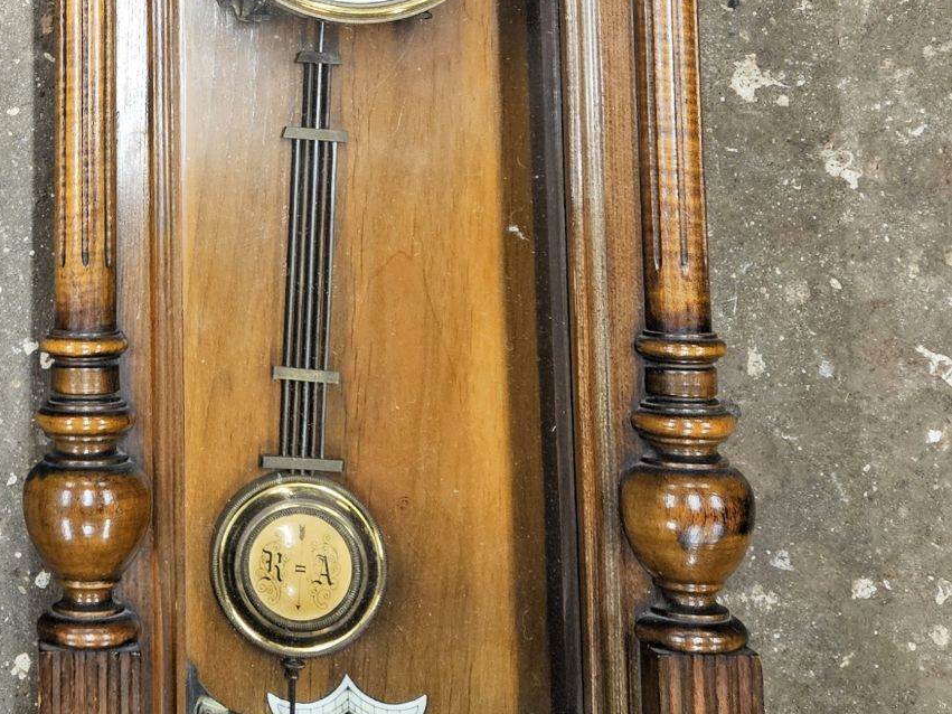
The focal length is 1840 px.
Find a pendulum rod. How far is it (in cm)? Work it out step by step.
Position in the image: (308, 266)
Edge pixels: (300, 469), (321, 21)
Apparent size = √((321 − 300)² + (469 − 21)²) = 448 px
True size ≈ 21.8 cm
Depth = focal length × true size ÷ apparent size = 1840 × 21.8 ÷ 448 = 89.5 cm
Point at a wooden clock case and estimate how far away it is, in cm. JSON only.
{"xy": [531, 149], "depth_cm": 89.8}
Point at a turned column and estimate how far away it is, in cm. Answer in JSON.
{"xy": [678, 313], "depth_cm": 86.2}
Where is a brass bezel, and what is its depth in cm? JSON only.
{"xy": [373, 5], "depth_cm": 88.9}
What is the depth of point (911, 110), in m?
1.056
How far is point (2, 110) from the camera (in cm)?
105.1
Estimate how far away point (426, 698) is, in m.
0.882
